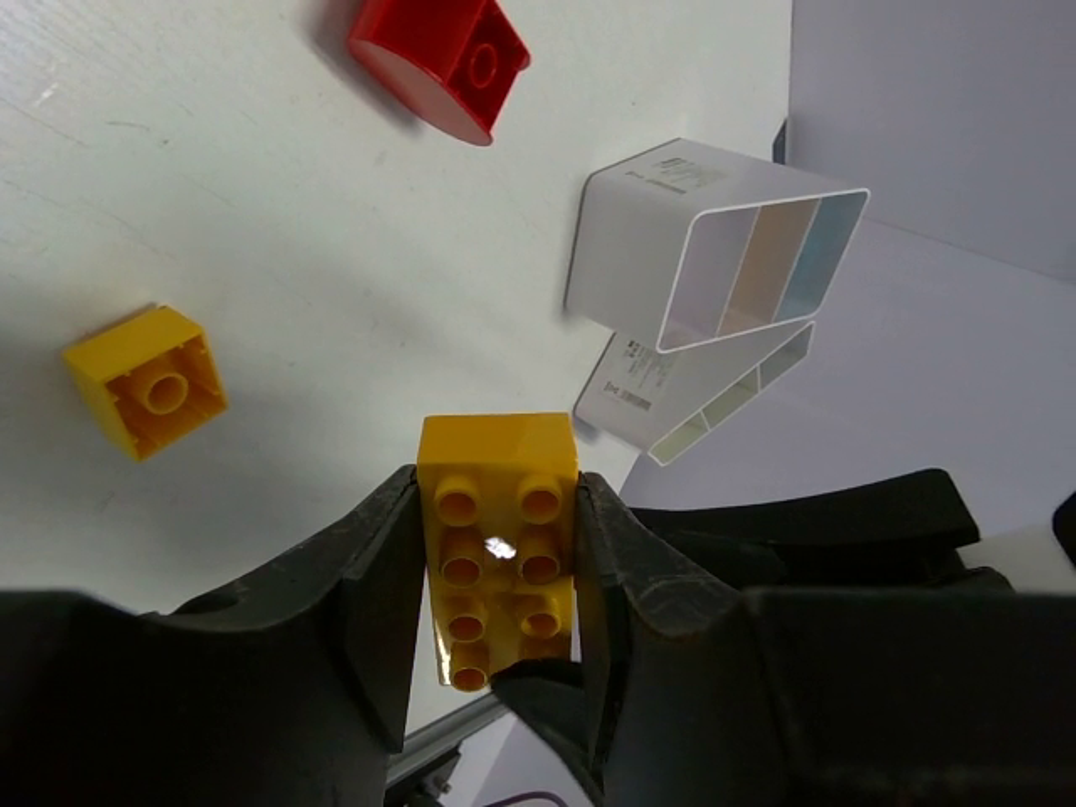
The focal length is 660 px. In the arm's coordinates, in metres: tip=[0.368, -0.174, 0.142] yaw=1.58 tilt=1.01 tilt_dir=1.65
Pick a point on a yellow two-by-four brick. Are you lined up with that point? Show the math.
Yellow two-by-four brick: pixel (500, 542)
Going straight down, the gripper lands at: (190, 318)
Gap right in the image ≈ -0.014 m, ignoring height (the point only appears right of the landing spot because of the viewpoint)
Gap up in the image ≈ 0.002 m
Image right, in the arm's axes = (cos(yaw), sin(yaw)) = (cos(1.58), sin(1.58)) = (-0.009, 1.000)
Image up, in the arm's axes = (-sin(yaw), cos(yaw)) = (-1.000, -0.009)
Move = gap right * image right + gap up * image up = -0.014 * (-0.009, 1.000) + 0.002 * (-1.000, -0.009) = (-0.002, -0.014) m
New position = tip + move = (0.368, -0.174) + (-0.002, -0.014) = (0.366, -0.188) m
Length of the move = sqrt((-0.002)^2 + (-0.014)^2) = 0.014 m
Lined up (within 0.02 m)? 0.014 < 0.02, so yes
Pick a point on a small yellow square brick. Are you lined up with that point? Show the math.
Small yellow square brick: pixel (148, 380)
Going straight down, the gripper lands at: (190, 318)
Gap right in the image ≈ -0.020 m
Gap up in the image ≈ -0.007 m
Image right, in the arm's axes = (cos(yaw), sin(yaw)) = (cos(1.58), sin(1.58)) = (-0.009, 1.000)
Image up, in the arm's axes = (-sin(yaw), cos(yaw)) = (-1.000, -0.009)
Move = gap right * image right + gap up * image up = -0.020 * (-0.009, 1.000) + (-0.007) * (-1.000, -0.009) = (0.007, -0.020) m
New position = tip + move = (0.368, -0.174) + (0.007, -0.020) = (0.375, -0.194) m
Length of the move = sqrt(0.007^2 + (-0.020)^2) = 0.021 m
Lined up (within 0.02 m)? 0.021 >= 0.02, so no
